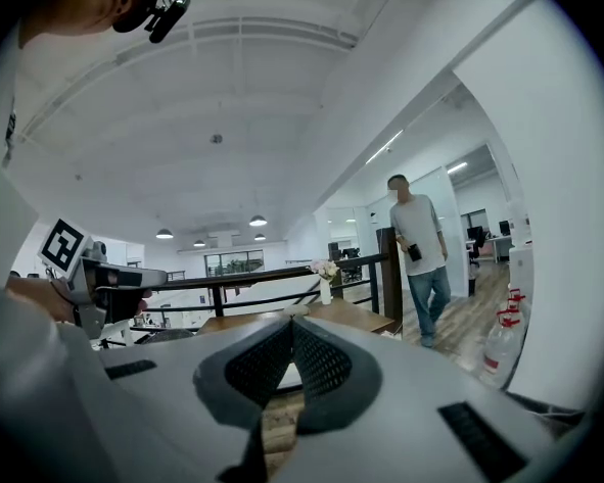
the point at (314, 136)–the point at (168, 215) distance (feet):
17.5
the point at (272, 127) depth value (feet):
8.2
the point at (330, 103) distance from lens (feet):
6.1
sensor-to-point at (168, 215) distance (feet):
14.2
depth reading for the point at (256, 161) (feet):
11.1
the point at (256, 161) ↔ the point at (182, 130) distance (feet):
5.8
